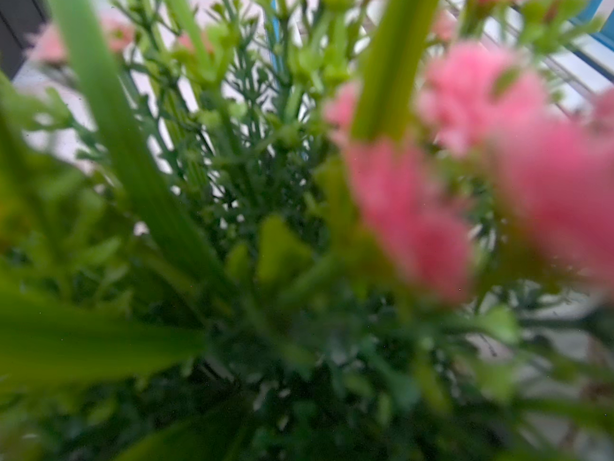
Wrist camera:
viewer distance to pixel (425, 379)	11.5 cm
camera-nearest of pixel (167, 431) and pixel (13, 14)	Pixel (167, 431)
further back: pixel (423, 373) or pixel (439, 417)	Pixel (423, 373)
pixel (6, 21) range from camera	28.6 cm
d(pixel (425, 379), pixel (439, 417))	3.5 cm
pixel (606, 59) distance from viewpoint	25.3 cm
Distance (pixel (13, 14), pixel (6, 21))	1.8 cm
